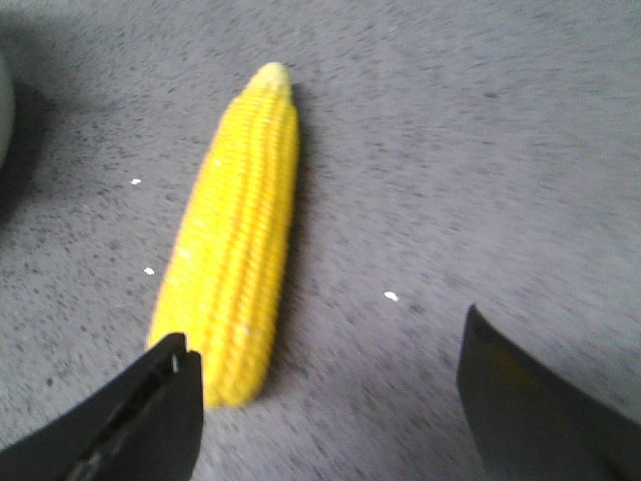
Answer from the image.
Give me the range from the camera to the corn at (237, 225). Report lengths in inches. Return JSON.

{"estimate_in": 8.5}

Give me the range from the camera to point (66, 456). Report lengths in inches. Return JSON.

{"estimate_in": 2.7}

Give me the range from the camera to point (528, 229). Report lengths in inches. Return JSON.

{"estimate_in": 9.7}

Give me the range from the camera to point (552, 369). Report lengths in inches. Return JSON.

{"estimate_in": 8.4}

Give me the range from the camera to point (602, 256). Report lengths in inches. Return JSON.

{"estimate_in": 9.2}

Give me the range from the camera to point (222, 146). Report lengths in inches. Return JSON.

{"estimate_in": 9.5}

